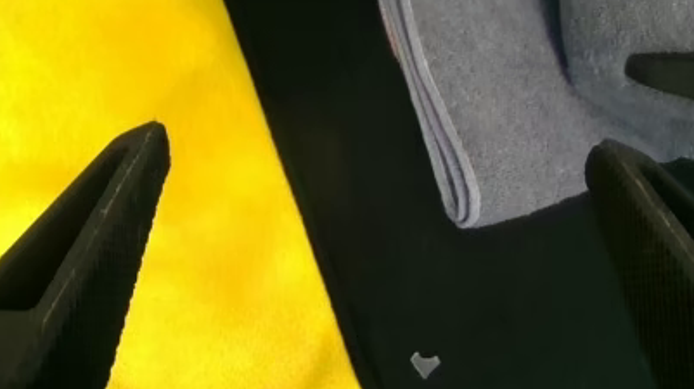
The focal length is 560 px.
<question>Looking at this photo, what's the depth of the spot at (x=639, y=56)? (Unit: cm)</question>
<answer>~25.0 cm</answer>
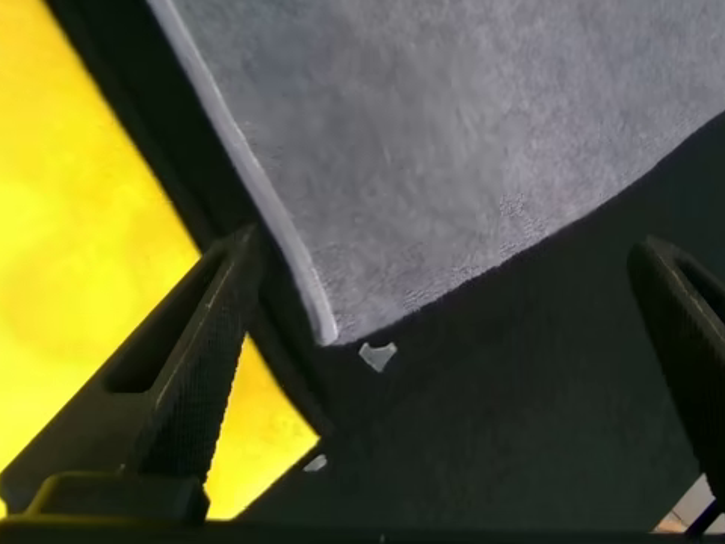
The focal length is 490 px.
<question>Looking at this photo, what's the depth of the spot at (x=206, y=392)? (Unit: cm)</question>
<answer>~9.1 cm</answer>
